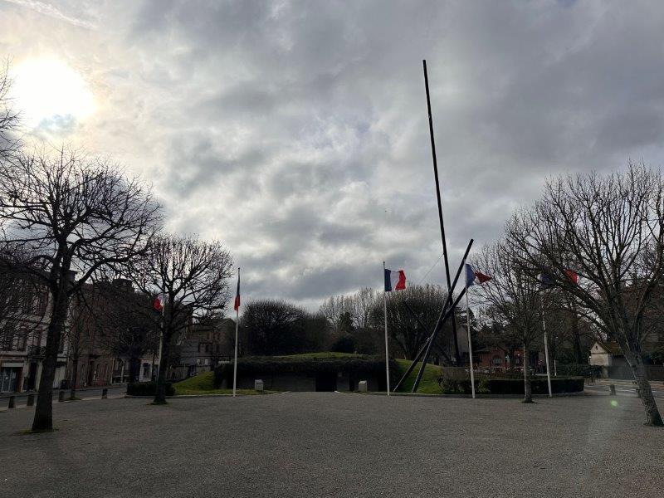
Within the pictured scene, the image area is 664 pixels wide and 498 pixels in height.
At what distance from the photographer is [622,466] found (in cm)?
885

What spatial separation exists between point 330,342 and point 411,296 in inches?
634

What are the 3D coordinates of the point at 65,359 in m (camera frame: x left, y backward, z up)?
(28.70, -50.69, -11.92)

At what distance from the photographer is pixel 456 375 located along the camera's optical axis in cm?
2833

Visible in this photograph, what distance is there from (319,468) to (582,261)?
11.1 meters

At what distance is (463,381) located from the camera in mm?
27547

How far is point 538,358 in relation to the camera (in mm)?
71938

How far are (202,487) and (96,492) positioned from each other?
1.65m

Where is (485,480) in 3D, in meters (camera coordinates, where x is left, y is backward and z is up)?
(-2.57, -7.91, -3.89)

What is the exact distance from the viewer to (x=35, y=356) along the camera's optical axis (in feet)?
146

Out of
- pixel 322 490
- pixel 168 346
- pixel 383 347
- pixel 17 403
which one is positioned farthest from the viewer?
pixel 383 347

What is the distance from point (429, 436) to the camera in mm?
12172

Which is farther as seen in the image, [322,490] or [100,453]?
[100,453]

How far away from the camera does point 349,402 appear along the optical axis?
72.3 ft

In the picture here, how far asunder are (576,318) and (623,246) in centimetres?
321

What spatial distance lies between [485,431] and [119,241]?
12.8m

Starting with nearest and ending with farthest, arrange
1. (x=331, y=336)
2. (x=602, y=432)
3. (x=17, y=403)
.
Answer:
(x=602, y=432), (x=17, y=403), (x=331, y=336)

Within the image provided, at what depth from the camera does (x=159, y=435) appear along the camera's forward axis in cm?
1282

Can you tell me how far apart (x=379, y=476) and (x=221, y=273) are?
21.0 m

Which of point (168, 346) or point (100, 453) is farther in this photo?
point (168, 346)

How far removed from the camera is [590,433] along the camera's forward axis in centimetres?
1271

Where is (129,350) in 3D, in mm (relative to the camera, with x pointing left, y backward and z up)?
(18774, -43781, -9445)

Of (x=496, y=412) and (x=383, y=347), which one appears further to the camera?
(x=383, y=347)
